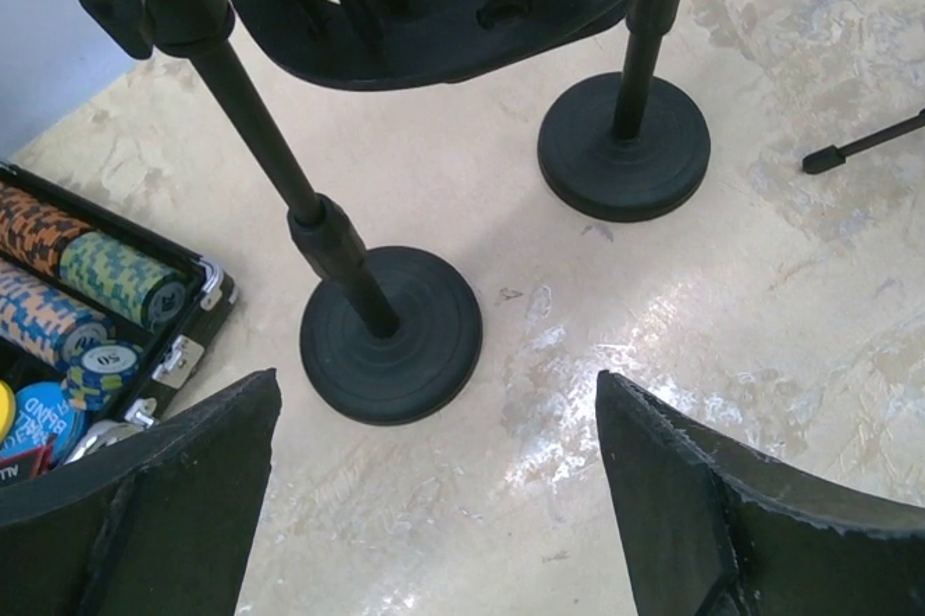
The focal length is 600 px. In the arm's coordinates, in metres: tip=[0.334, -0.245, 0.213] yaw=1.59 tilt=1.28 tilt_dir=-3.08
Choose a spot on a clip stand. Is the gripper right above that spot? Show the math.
Clip stand: pixel (391, 330)
Where the gripper would land: (497, 483)
Offset right in the image ≈ -0.056 m
Offset up in the image ≈ 0.081 m
Image right, in the arm's axes = (cos(yaw), sin(yaw)) = (cos(1.59), sin(1.59)) = (-0.019, 1.000)
Image up, in the arm's axes = (-sin(yaw), cos(yaw)) = (-1.000, -0.019)
Move = offset right · image right + offset up · image up = -0.056 · (-0.019, 1.000) + 0.081 · (-1.000, -0.019) = (-0.080, -0.058) m
Target = tip + move = (0.334, -0.245) + (-0.080, -0.058) = (0.254, -0.303) m
Length of the move = √((-0.080)² + (-0.058)²) = 0.099 m
Lined up (within 0.02 m)? 0.099 ≥ 0.02, so no
